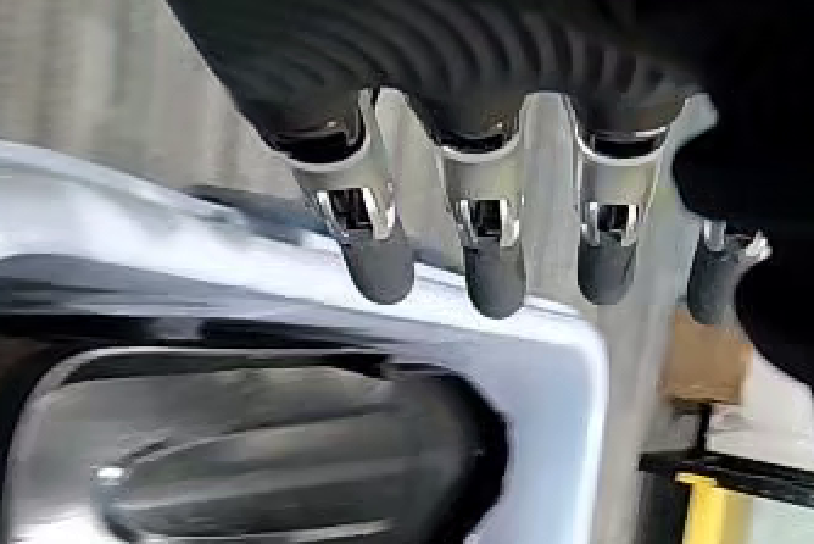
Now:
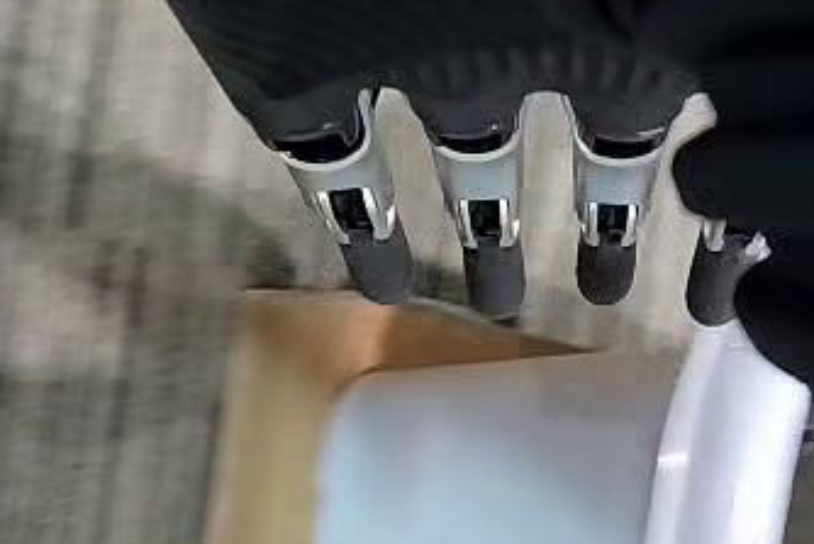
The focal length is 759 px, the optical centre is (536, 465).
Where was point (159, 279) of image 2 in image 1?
out of view
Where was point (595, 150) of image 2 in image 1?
on the gripper
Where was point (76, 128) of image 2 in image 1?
out of view
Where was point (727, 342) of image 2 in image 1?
out of view
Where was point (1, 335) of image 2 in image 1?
out of view
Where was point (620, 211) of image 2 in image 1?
on the gripper
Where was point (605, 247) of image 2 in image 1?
on the gripper
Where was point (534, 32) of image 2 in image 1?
on the gripper
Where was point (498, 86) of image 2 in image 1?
on the gripper
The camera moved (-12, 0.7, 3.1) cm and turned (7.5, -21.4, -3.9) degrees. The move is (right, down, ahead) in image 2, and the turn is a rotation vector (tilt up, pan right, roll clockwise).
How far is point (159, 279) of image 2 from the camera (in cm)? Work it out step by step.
Same point in image 1: out of view, so can't triangulate
Depth by eye ≈ 49.8 cm
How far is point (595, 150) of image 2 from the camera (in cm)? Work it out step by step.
Same point in image 1: it moves with the camera, so can't triangulate
Depth by eye ≈ 14.0 cm
